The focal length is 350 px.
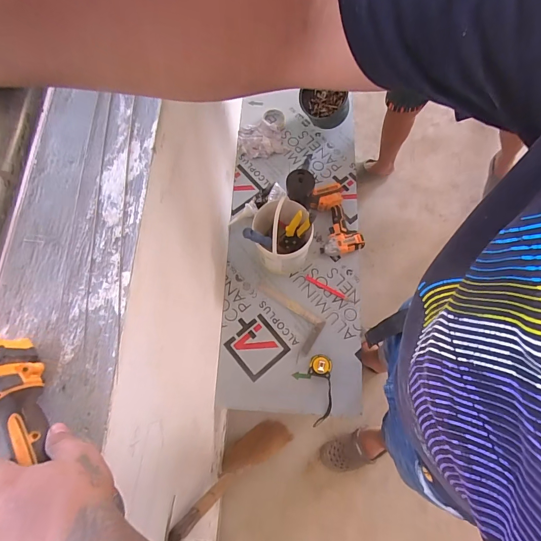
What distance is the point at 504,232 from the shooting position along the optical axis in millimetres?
231

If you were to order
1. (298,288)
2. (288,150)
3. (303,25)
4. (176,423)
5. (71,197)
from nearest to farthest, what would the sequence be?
(303,25) < (71,197) < (176,423) < (298,288) < (288,150)

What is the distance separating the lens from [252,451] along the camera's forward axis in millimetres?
1253

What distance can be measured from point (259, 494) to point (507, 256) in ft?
4.144

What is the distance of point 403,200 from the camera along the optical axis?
1.502m

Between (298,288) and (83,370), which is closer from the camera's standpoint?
(83,370)

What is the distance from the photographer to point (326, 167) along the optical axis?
4.112 ft

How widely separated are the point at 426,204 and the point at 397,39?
148.8 centimetres

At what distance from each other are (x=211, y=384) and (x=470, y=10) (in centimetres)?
94.8

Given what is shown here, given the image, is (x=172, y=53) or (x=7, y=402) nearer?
(x=172, y=53)

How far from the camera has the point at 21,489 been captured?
316 millimetres

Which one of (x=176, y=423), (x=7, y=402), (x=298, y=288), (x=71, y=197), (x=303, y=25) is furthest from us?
(x=298, y=288)

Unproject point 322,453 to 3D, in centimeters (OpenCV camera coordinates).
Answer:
(18.8, 64.6, 124.6)

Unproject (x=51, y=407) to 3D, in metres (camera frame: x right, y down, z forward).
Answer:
(-0.252, 0.158, 0.425)

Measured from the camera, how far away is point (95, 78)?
23.8 centimetres

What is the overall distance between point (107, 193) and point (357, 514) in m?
1.294

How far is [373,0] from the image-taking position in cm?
19.4

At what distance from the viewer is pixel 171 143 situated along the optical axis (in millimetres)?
669

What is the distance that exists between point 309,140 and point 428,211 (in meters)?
0.663

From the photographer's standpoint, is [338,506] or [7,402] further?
[338,506]

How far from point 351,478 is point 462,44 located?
136.7 centimetres

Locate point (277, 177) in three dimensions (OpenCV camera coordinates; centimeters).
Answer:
(3.0, -33.4, 125.0)

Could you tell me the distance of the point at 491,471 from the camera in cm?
26.3
